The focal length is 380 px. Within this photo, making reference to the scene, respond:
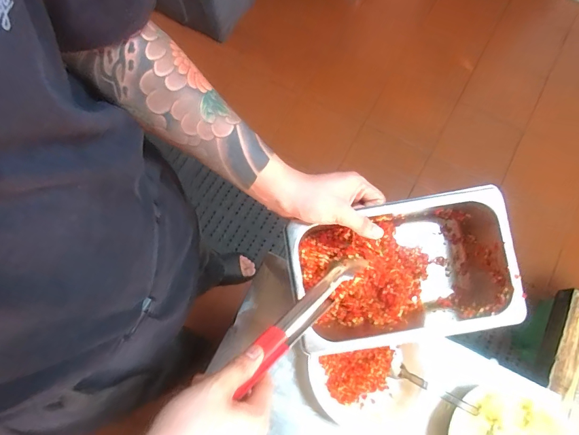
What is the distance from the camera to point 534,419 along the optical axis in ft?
1.751

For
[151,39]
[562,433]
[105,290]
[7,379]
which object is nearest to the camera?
[7,379]

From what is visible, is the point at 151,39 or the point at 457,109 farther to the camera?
the point at 457,109

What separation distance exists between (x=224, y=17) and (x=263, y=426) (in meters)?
1.810

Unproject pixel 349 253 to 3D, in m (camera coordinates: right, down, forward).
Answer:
(0.075, 0.044, 0.470)

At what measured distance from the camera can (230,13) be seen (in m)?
1.735

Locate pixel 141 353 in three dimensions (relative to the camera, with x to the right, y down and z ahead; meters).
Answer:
(-0.196, 0.179, 0.497)

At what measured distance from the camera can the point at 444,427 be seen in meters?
0.560

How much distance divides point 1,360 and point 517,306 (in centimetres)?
49.1

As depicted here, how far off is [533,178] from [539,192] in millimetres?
65

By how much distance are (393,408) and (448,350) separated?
0.127m

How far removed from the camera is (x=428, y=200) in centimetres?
45.0

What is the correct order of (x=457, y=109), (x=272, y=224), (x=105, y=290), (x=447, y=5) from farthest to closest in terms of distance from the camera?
(x=447, y=5) → (x=457, y=109) → (x=272, y=224) → (x=105, y=290)

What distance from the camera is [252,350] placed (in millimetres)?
352

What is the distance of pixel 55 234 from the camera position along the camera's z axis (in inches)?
10.65

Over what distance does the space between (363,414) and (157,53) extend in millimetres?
554

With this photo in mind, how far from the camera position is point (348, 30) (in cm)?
199.5

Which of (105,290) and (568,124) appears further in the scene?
(568,124)

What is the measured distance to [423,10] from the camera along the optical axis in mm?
1931

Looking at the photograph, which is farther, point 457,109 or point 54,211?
point 457,109

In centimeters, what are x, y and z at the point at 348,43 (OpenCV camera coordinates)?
(31.4, -92.1, 199.1)

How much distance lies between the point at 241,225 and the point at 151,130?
1116 mm

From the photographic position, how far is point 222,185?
1.605 metres
